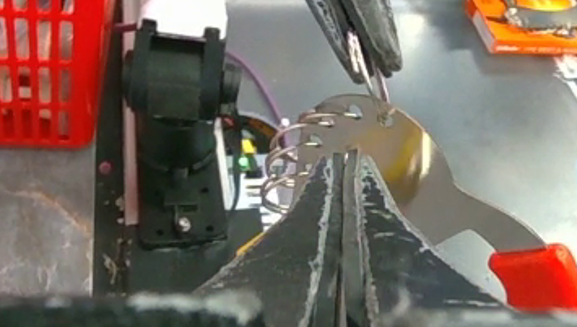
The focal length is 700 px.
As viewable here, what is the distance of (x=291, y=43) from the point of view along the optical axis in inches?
31.02

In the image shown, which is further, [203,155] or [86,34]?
[203,155]

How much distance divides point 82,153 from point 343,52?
0.519 m

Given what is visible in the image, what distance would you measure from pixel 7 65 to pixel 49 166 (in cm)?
11.0

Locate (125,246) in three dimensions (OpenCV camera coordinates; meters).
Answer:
(-0.129, 0.064, 0.589)

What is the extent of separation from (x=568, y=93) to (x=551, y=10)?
0.410ft

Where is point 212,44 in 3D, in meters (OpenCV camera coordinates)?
(-0.056, -0.089, 0.524)

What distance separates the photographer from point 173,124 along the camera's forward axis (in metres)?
0.583

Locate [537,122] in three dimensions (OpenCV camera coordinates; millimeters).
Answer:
(276, -45, 757)

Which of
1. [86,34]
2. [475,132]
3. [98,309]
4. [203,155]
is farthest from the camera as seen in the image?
[475,132]

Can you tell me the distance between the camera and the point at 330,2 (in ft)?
0.509

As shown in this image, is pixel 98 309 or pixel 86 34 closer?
pixel 98 309

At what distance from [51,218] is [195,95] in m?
0.165

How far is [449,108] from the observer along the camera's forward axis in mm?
754

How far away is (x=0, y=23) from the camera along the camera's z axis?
20.43 inches

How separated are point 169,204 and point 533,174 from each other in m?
0.362

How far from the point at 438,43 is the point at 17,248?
1.665 feet

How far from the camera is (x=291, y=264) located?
8.9 cm

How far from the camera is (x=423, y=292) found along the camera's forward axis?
0.079m

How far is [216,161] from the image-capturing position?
25.15 inches

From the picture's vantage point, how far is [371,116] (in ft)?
0.530

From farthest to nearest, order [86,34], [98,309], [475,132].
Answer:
1. [475,132]
2. [86,34]
3. [98,309]
